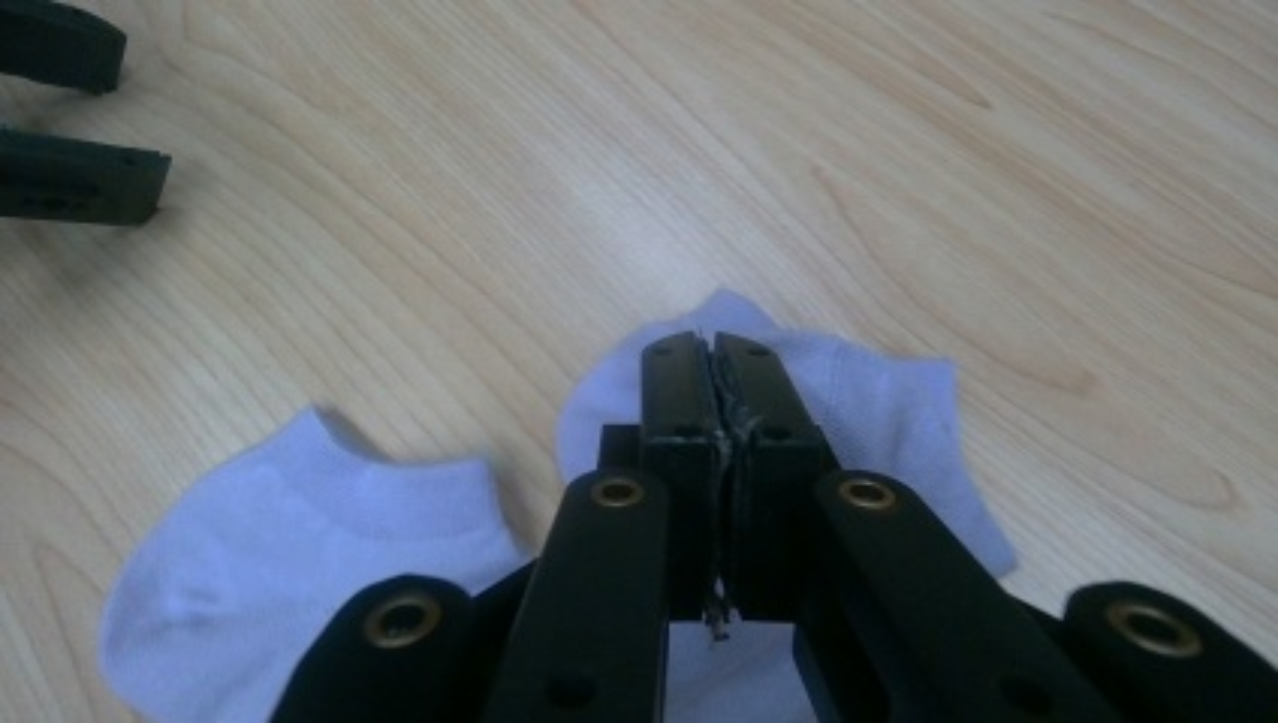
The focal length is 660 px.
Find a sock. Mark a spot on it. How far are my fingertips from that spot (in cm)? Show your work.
Where the fingertips would meet: at (689, 399), depth ≈ 11.2 cm
Sock: at (308, 519), depth ≈ 16.1 cm
Ahead = object depth - fingertip depth = 16.1 - 11.2 = 4.9 cm
Right of the fingertips ≈ -9.0 cm
Down from the fingertips ≈ 3.3 cm
Straight-line distance = √(ahead² + right² + down²) = √(4.9² + (-9.0)² + 3.3²) = 10.8 cm
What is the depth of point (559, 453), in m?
0.173
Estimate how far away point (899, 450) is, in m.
0.168
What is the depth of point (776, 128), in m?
0.207
